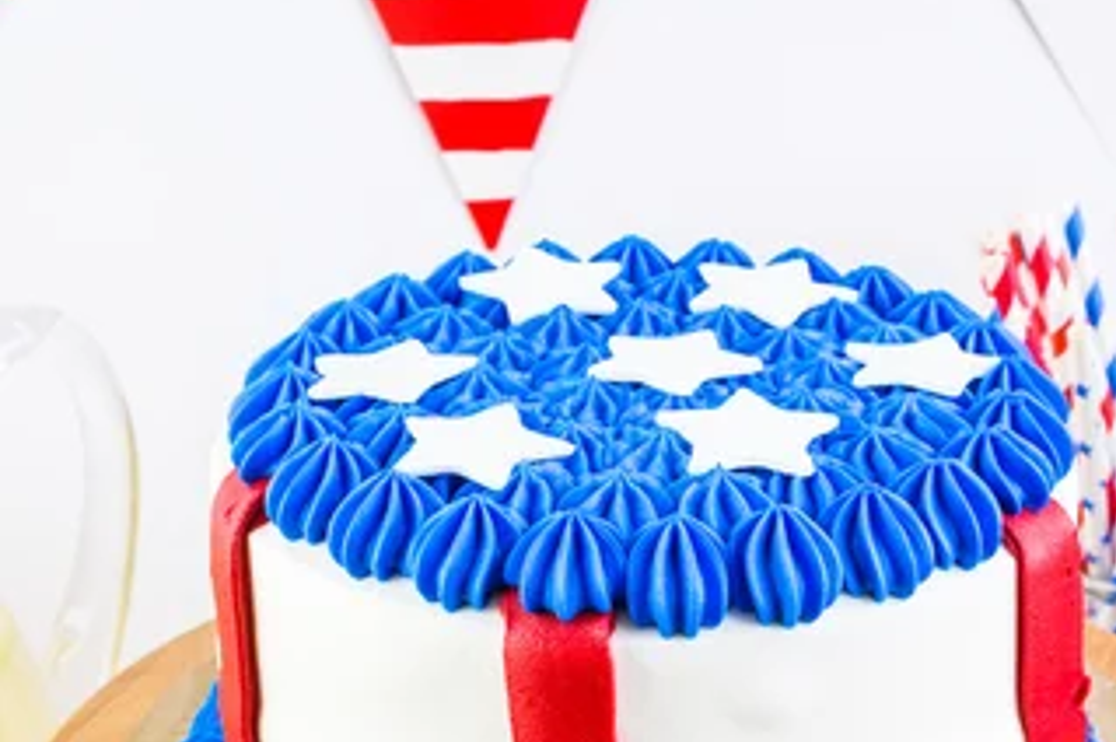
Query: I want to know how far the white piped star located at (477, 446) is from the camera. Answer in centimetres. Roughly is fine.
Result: Approximately 97 centimetres.
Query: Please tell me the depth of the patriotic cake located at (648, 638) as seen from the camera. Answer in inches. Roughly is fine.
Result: Approximately 37 inches.
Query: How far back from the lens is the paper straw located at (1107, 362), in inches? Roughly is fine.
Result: Approximately 46 inches.
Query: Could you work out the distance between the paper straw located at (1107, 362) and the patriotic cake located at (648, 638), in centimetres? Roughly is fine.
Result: Approximately 30 centimetres.
